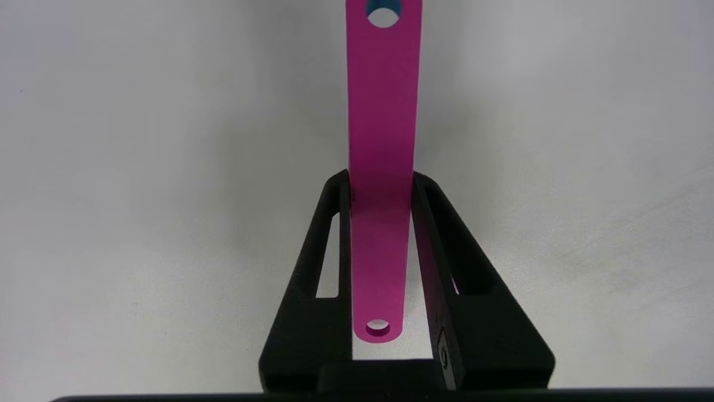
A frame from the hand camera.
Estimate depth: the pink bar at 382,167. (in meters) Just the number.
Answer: 0.113
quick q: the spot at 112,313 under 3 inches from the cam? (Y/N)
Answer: N
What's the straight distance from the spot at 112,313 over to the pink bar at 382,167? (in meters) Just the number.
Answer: 0.135
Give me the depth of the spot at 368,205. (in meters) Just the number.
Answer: 0.118
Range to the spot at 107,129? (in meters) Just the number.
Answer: 0.139
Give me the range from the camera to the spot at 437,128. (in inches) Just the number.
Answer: 5.5
